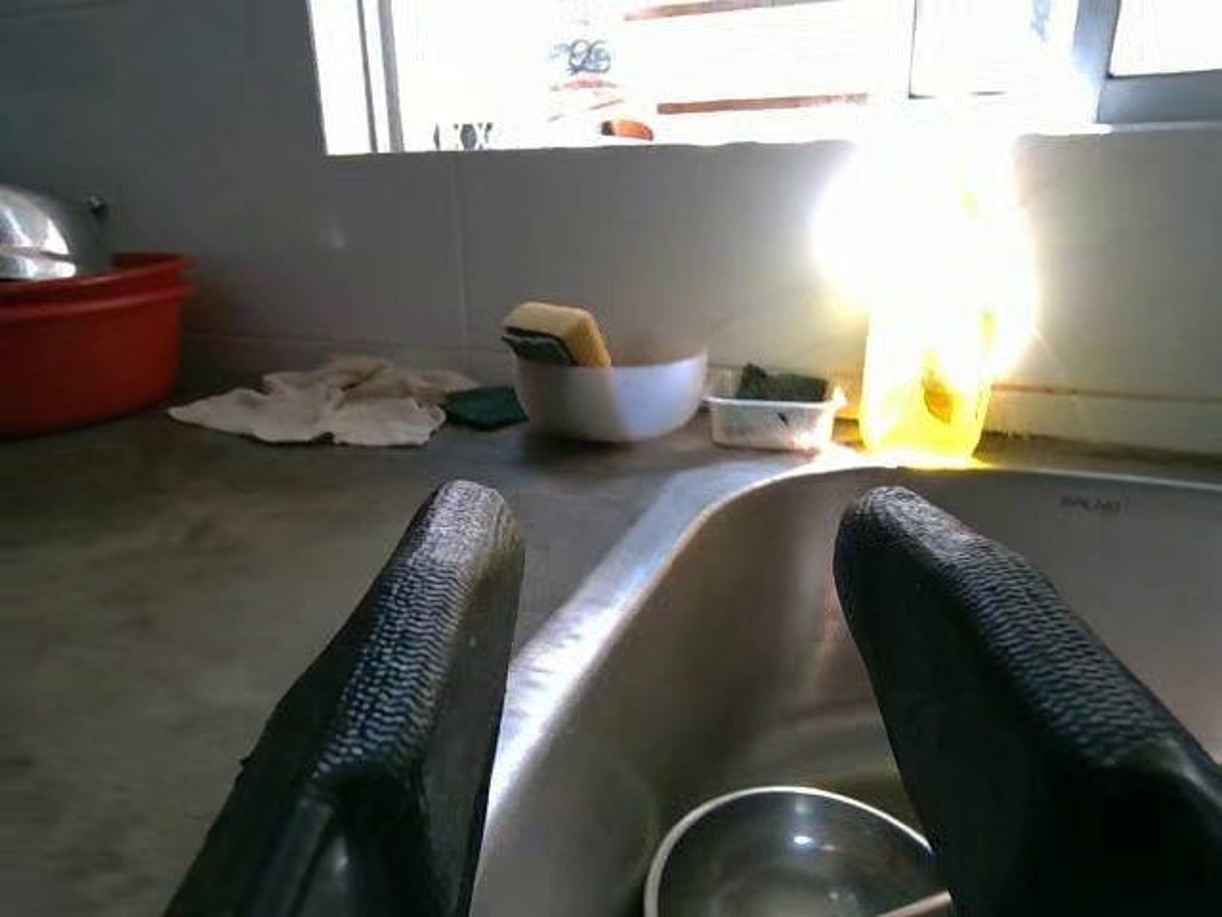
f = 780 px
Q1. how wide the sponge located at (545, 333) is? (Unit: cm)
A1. It's about 3.5 cm across.

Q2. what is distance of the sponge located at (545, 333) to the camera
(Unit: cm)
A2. I'd say 48.5 cm.

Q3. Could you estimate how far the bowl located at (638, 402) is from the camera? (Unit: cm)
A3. It's roughly 49.4 cm from the lens.

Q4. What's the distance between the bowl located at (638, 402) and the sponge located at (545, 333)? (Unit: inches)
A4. Roughly 2.9 in in a straight line.

